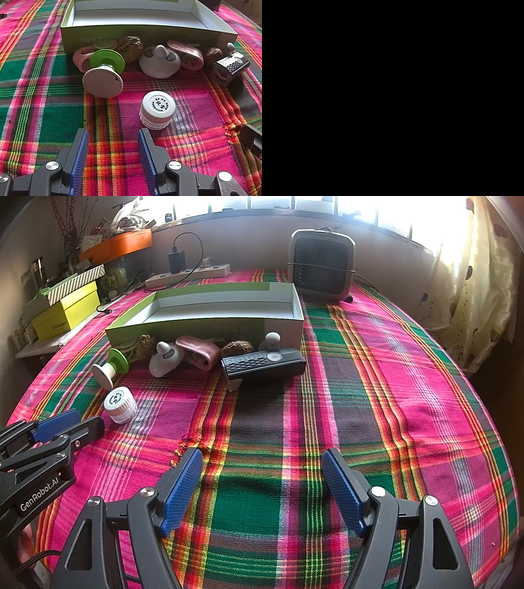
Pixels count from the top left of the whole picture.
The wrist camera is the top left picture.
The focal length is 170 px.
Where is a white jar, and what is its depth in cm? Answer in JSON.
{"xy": [157, 109], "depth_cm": 12.4}
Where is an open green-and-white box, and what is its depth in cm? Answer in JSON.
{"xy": [140, 35], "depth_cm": 18.3}
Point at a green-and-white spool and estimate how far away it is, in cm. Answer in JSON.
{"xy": [103, 75], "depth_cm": 13.5}
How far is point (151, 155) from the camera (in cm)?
8.4
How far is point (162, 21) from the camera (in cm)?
26.3
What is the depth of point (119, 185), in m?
0.10
